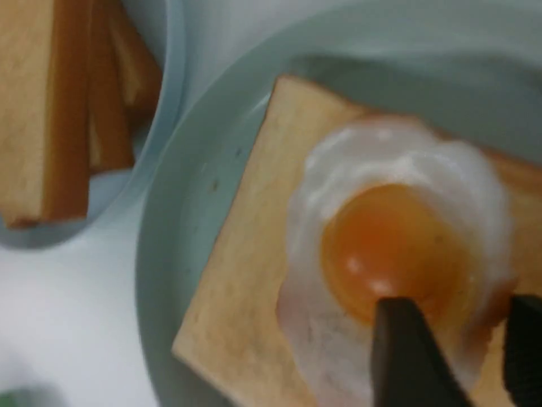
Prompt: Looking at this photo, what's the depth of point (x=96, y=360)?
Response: 241 millimetres

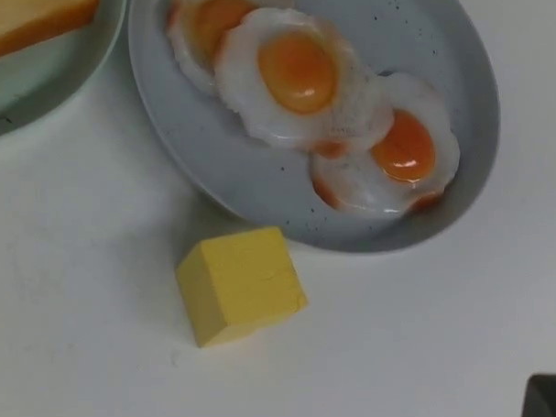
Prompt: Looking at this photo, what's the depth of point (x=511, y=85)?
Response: 453 millimetres

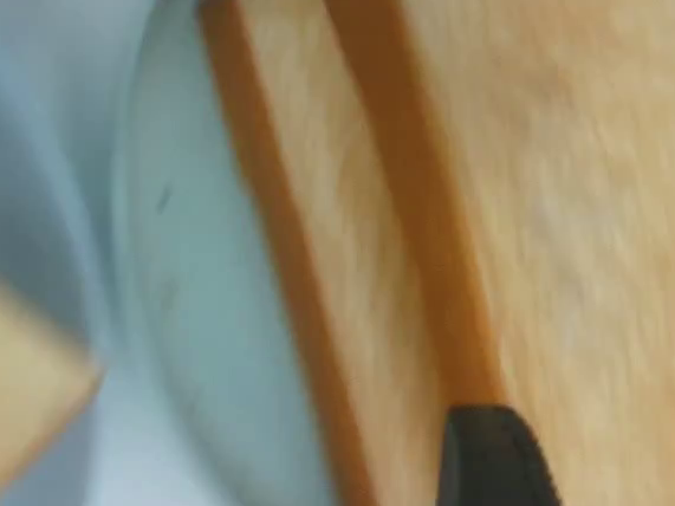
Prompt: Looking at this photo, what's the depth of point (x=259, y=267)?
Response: 202 millimetres

